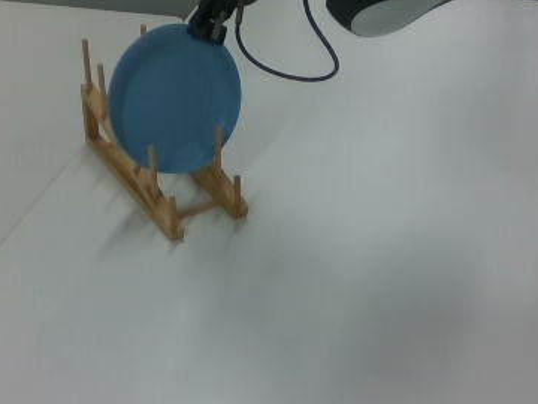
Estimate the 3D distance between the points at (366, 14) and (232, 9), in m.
0.206
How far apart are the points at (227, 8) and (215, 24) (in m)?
0.025
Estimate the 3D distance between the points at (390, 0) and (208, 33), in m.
0.252
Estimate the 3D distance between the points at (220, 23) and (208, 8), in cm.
4.9
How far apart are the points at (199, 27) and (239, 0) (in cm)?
8.2
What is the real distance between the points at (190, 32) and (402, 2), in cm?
34.7
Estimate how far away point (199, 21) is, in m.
1.144
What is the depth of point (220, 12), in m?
1.084
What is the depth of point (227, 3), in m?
1.065
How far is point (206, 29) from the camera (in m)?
1.088
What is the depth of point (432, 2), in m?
0.914
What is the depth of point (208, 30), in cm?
108.6
